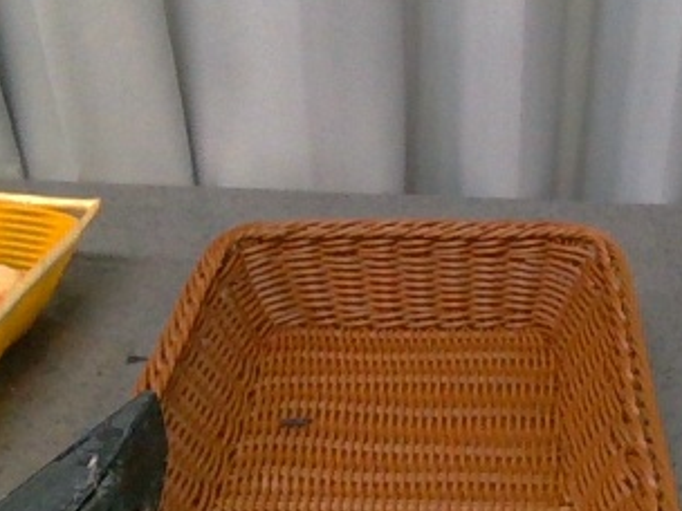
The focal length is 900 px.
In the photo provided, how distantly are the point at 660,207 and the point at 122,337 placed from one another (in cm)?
41.7

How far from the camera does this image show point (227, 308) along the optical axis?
52.3cm

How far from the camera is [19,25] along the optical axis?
0.71m

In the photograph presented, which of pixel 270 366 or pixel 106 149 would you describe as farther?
pixel 106 149

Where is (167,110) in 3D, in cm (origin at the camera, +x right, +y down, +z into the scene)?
(-13.6, -11.6, 72.5)

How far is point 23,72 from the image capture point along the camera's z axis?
0.73 metres

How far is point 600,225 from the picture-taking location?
675 mm

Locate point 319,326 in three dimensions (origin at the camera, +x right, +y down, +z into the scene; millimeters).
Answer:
(-12, 43, 557)

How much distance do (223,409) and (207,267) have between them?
8.6 centimetres

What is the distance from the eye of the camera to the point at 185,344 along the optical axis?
0.47 m

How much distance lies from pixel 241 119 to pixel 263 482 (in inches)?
13.91

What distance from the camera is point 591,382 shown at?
0.45 metres

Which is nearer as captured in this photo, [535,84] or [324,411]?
[324,411]

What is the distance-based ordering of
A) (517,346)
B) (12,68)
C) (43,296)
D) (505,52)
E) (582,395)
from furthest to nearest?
(12,68)
(505,52)
(43,296)
(517,346)
(582,395)

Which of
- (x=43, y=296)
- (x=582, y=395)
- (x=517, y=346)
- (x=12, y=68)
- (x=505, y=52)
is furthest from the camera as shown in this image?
(x=12, y=68)

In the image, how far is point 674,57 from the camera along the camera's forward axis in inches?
24.71

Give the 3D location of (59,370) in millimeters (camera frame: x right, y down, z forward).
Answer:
(-168, 69, 564)

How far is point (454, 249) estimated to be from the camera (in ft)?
1.75

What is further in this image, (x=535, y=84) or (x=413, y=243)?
(x=535, y=84)

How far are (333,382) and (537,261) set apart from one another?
14.0 centimetres

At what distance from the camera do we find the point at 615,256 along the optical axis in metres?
0.49

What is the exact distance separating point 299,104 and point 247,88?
0.140ft

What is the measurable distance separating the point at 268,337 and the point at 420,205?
0.22 m
